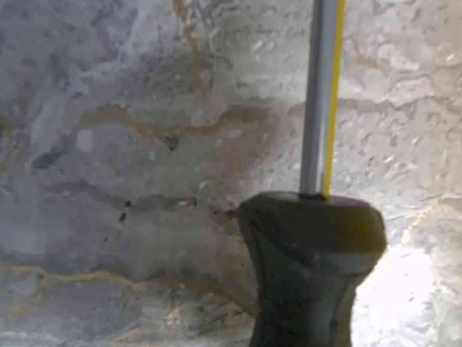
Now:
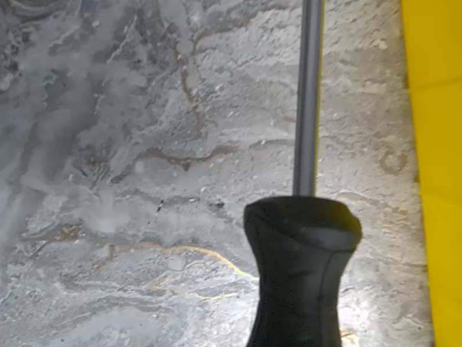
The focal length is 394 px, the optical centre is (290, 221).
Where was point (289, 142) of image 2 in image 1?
[361, 105]
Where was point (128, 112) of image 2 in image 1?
[59, 32]
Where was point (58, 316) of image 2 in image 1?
out of view
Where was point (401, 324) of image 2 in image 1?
out of view
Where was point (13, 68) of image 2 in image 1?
out of view
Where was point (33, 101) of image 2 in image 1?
out of view
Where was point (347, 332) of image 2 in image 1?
out of view
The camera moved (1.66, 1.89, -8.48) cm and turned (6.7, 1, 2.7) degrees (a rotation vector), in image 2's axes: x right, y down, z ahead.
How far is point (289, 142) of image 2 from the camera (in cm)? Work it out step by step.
Same point in image 1: (361, 105)
Lens distortion: small, but non-square pixels can throw off triangulation
Estimated depth ≈ 19.2 cm
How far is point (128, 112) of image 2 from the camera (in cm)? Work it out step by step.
Same point in image 1: (59, 32)
Lens distortion: small, but non-square pixels can throw off triangulation
Estimated depth ≈ 18.0 cm
